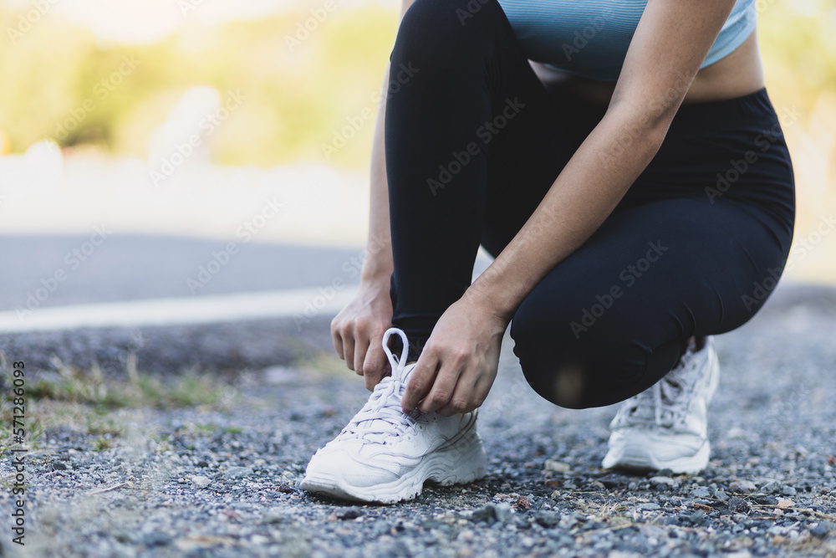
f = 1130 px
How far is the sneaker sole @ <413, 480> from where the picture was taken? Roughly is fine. 1.3 meters
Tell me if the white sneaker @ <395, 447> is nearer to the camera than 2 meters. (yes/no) yes
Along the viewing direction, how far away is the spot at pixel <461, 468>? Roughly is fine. 1.4 meters
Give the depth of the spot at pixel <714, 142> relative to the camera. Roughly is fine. 1.4 meters
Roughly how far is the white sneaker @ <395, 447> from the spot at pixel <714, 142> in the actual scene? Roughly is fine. 0.5 meters
